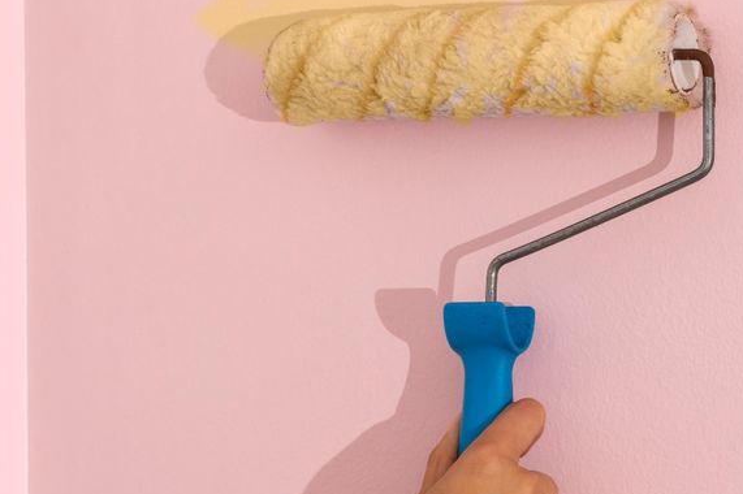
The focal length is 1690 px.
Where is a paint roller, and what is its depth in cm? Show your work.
Location: (491, 86)
Edges: (284, 116), (715, 103)
Size in the image = sqrt((715 - 284)**2 + (116 - 103)**2) = 431 px
Actual size ~ 23.4 cm
Distance = focal length * actual size / size in the image = 1690 * 23.4 / 431 = 91.8 cm
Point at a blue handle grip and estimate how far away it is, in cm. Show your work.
Location: (486, 358)
Edges: (465, 451), (492, 302)
Size in the image = sqrt((492 - 465)**2 + (451 - 302)**2) = 151 px
Actual size ~ 8.5 cm
Distance = focal length * actual size / size in the image = 1690 * 8.5 / 151 = 95.1 cm
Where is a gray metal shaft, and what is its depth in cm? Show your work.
Location: (631, 199)
Edges: (488, 299), (715, 109)
Size in the image = sqrt((715 - 488)**2 + (299 - 109)**2) = 296 px
Actual size ~ 15.8 cm
Distance = focal length * actual size / size in the image = 1690 * 15.8 / 296 = 90.2 cm
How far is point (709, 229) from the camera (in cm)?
91.2
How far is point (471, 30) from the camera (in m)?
0.92
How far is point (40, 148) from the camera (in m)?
1.14
